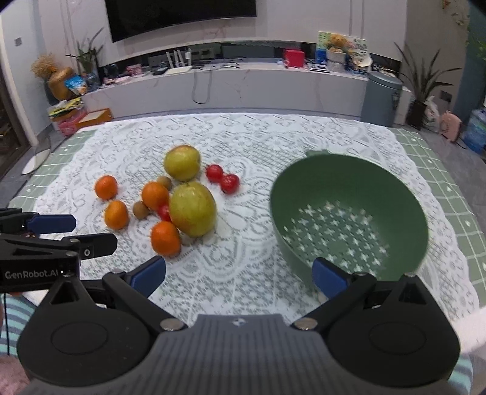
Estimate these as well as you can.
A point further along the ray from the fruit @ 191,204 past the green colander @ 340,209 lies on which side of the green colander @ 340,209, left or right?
right

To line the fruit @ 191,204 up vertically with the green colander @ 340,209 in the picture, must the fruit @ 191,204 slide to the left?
no

